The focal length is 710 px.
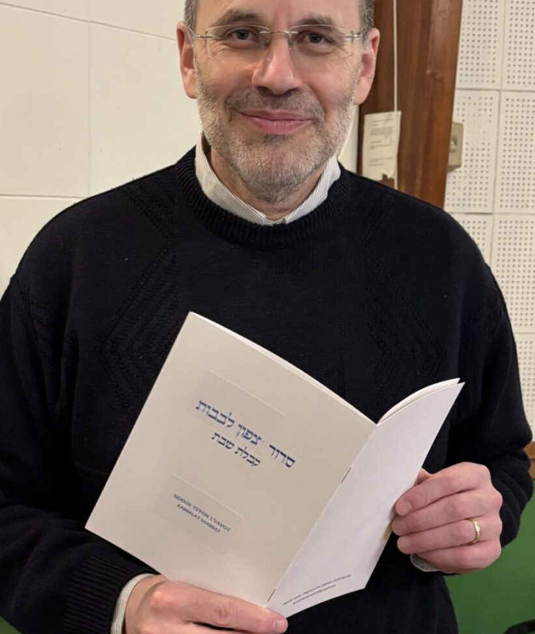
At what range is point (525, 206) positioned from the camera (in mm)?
2076

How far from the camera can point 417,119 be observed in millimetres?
1926

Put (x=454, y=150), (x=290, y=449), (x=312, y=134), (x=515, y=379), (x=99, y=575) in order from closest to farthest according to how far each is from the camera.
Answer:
(x=290, y=449)
(x=99, y=575)
(x=312, y=134)
(x=515, y=379)
(x=454, y=150)

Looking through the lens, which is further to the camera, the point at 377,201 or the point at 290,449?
the point at 377,201

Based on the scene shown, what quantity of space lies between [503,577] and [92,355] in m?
1.75

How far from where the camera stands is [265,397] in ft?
2.24

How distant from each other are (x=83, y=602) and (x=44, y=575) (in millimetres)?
65

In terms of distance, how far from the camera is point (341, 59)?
0.97m

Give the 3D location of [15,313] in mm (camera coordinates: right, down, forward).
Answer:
(-344, -4, 952)

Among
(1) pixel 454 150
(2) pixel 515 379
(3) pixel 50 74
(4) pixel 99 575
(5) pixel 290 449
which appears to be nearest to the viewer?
(5) pixel 290 449

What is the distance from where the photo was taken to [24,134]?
1.39 meters

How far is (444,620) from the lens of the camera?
3.73 ft

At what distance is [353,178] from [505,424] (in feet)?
1.50

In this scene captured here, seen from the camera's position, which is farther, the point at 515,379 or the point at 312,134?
the point at 515,379

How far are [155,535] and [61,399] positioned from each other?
0.28 metres

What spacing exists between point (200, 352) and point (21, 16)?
0.99 m

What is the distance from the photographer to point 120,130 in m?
1.57

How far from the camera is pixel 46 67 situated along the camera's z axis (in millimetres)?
1400

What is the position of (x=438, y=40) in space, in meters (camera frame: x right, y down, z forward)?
(0.45, -0.73, 1.86)

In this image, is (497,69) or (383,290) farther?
(497,69)

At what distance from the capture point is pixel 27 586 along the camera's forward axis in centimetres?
84

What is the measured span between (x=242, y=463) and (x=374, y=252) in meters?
0.45

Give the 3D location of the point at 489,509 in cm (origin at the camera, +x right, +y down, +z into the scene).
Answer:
(29, 25, 93)
